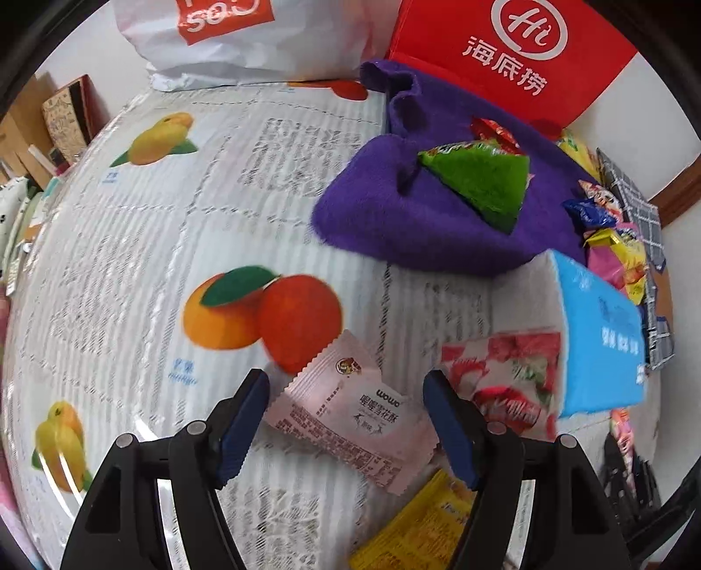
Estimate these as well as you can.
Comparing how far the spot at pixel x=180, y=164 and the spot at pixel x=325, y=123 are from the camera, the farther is the spot at pixel x=325, y=123.
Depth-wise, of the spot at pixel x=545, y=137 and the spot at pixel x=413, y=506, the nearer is the spot at pixel x=413, y=506.
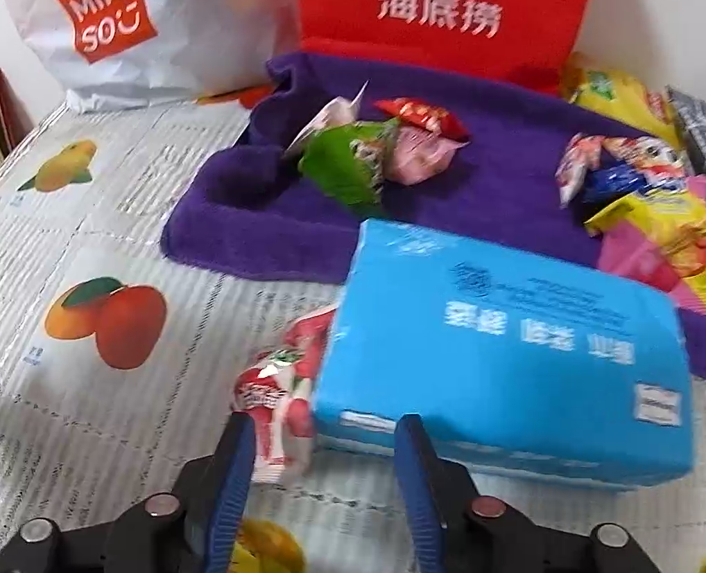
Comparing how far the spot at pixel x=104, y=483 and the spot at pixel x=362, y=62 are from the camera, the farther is the spot at pixel x=362, y=62.
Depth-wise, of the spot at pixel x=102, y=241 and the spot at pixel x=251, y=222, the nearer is the spot at pixel x=251, y=222.
